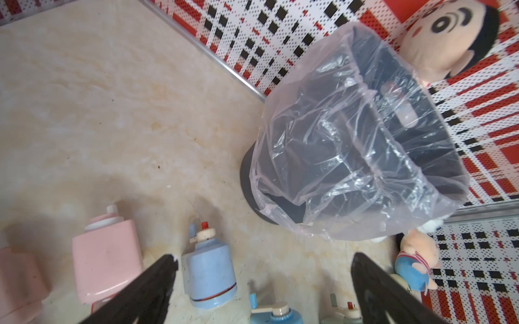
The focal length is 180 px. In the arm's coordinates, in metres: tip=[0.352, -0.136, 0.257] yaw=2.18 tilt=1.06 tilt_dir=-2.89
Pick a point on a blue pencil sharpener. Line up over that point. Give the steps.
Blue pencil sharpener: pixel (208, 269)
Where the gripper would land: (185, 264)
Gap right in the picture ≈ 0.023 m
Gap up in the picture ≈ -0.005 m
Picture right, in the arm's axes = (cos(yaw), sin(yaw)) = (cos(2.18), sin(2.18)) = (-0.572, 0.820)
Picture up, in the arm's axes = (-sin(yaw), cos(yaw)) = (-0.820, -0.572)
Move = gap right × picture right + gap up × picture up = 0.023 × (-0.572, 0.820) + (-0.005) × (-0.820, -0.572) = (-0.009, 0.022) m
New position = tip + move = (0.352, -0.136) + (-0.009, 0.022) = (0.343, -0.114) m
Length of the move = √((-0.009)² + 0.022²) = 0.024 m
Lined up before the move (within 0.02 m)? 0.024 ≥ 0.02, so no
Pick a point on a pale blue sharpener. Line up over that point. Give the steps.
Pale blue sharpener: pixel (276, 313)
Where the gripper would land: (185, 264)
Gap right in the picture ≈ 0.139 m
Gap up in the picture ≈ -0.061 m
Picture right, in the arm's axes = (cos(yaw), sin(yaw)) = (cos(2.18), sin(2.18)) = (-0.572, 0.820)
Picture up, in the arm's axes = (-sin(yaw), cos(yaw)) = (-0.820, -0.572)
Move = gap right × picture right + gap up × picture up = 0.139 × (-0.572, 0.820) + (-0.061) × (-0.820, -0.572) = (-0.029, 0.149) m
New position = tip + move = (0.352, -0.136) + (-0.029, 0.149) = (0.323, 0.013) m
Length of the move = √((-0.029)² + 0.149²) = 0.152 m
Lined up before the move (within 0.02 m)? 0.152 ≥ 0.02, so no
